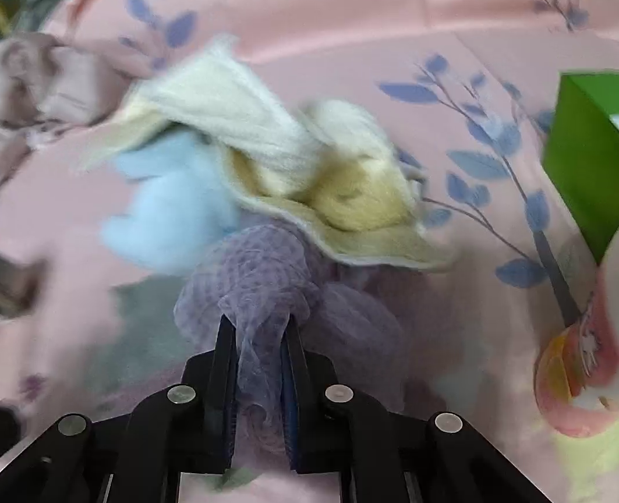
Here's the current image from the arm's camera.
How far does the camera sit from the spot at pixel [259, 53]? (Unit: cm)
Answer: 40.8 cm.
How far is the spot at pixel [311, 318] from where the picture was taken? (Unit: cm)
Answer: 12.5 cm.
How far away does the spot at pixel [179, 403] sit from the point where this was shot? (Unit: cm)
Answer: 7.0 cm.
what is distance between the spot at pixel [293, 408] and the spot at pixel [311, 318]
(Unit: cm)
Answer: 5.0 cm.
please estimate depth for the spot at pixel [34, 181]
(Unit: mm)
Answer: 338 mm.
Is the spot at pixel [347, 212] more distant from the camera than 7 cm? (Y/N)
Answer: Y.
